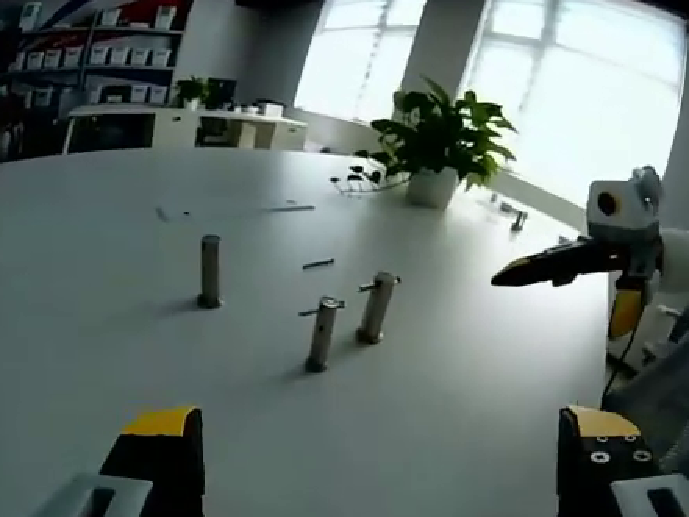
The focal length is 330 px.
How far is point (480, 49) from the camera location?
231.3cm

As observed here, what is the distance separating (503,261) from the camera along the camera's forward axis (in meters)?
0.649

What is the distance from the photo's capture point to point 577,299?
1.845 feet

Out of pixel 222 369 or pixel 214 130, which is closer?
pixel 222 369

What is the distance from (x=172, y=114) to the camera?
2443mm

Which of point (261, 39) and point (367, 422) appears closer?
point (367, 422)

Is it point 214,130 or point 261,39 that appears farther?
point 261,39

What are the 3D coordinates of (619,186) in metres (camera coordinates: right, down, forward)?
(0.258, -0.072, 0.230)

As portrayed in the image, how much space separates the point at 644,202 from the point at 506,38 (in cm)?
284.7

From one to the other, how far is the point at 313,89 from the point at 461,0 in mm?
2263

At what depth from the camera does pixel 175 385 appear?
0.672 feet

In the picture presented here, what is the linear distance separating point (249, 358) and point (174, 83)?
5.637 meters

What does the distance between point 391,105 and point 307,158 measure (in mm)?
2357

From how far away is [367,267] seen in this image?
45.7cm

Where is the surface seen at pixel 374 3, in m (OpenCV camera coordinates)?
(0.274, -3.049, 3.105)

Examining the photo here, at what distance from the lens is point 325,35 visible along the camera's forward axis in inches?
146.23

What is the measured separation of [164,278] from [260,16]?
624.5cm

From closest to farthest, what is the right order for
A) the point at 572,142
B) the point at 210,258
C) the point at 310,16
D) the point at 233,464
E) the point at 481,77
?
the point at 233,464 < the point at 210,258 < the point at 572,142 < the point at 481,77 < the point at 310,16

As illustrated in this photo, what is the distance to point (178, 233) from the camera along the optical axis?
1.363ft

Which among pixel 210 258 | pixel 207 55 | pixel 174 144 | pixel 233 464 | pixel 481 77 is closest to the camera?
pixel 233 464

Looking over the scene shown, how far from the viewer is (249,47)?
4828mm

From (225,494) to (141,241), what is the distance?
335mm

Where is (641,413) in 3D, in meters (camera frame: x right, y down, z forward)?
(0.302, 0.159, 0.210)
